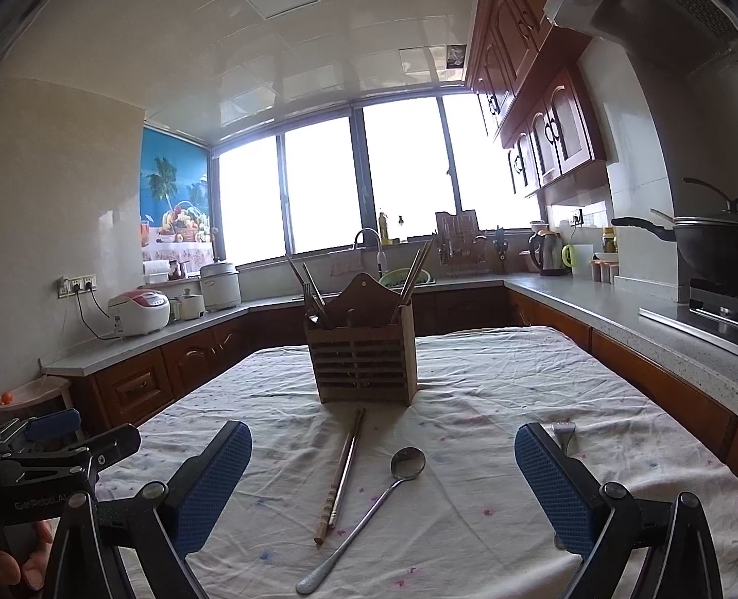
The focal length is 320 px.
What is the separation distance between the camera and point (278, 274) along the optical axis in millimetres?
2338

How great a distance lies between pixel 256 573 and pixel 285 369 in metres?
0.517

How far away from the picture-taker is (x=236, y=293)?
193.9 centimetres

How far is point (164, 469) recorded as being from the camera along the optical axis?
286 mm

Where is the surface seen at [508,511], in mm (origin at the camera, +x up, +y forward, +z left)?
(-162, 188, -108)

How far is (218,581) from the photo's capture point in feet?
0.457

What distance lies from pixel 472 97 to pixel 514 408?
2.500 metres

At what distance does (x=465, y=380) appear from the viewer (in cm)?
46.9

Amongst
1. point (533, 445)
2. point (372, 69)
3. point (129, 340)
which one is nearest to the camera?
point (533, 445)

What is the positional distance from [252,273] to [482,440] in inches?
93.44

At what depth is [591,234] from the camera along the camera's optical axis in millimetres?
1369

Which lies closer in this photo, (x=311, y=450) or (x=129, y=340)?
(x=311, y=450)

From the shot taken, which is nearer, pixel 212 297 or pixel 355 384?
pixel 355 384

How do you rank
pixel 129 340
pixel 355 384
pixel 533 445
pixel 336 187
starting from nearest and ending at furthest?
pixel 533 445 → pixel 355 384 → pixel 129 340 → pixel 336 187

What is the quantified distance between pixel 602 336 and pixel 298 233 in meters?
2.281

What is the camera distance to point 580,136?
0.865m

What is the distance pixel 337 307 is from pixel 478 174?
2068mm

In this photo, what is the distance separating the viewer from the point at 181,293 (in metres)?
1.861

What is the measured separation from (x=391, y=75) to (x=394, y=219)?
1099 mm

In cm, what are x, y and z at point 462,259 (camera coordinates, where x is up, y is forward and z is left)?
(25.2, 186.5, -56.5)

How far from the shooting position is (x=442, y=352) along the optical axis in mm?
632

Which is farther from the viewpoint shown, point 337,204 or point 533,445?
point 337,204

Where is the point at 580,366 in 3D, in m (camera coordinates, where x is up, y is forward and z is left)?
(-0.102, 0.429, -0.346)
